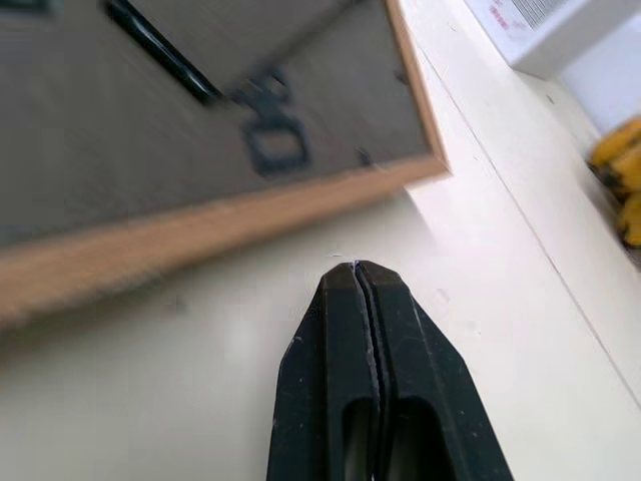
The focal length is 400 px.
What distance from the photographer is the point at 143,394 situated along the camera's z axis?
79 mm

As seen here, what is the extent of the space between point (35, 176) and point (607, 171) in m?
0.383

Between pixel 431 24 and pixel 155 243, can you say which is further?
pixel 431 24

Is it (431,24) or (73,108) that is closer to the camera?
(73,108)

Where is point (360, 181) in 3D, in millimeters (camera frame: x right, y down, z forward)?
(15, -19, 130)

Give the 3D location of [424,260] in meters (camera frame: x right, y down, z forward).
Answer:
(0.043, 0.008, 0.155)

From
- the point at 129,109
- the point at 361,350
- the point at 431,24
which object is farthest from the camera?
the point at 431,24

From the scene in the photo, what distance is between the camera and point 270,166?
0.109 meters

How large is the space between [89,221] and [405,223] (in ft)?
0.380

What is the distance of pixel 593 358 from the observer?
20.0 cm

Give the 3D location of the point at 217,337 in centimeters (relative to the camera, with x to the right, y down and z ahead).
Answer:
(-2.3, 2.3, 9.3)

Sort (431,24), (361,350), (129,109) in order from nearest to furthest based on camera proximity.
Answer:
(361,350), (129,109), (431,24)

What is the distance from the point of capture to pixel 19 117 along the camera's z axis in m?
0.071

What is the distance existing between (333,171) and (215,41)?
50mm

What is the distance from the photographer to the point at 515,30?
371 mm

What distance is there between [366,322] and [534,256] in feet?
0.601

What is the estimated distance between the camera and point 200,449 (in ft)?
0.264

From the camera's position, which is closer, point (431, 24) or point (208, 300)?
point (208, 300)

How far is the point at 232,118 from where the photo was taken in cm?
10.5

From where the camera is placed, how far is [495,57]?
0.369 meters

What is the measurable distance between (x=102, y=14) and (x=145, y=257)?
0.059m

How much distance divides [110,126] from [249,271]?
0.048 meters

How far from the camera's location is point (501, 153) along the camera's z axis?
26.0cm
